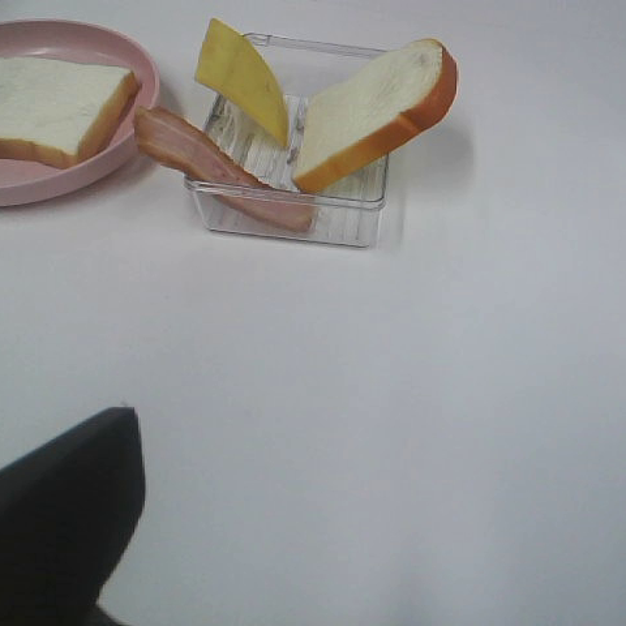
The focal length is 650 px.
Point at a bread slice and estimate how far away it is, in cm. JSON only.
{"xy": [403, 91], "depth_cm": 44.4}
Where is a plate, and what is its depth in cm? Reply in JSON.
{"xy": [21, 181], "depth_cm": 46.1}
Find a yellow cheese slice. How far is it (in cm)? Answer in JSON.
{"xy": [232, 68], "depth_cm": 49.1}
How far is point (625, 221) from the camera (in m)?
0.50
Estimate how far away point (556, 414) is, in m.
0.39
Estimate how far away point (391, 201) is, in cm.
49.3
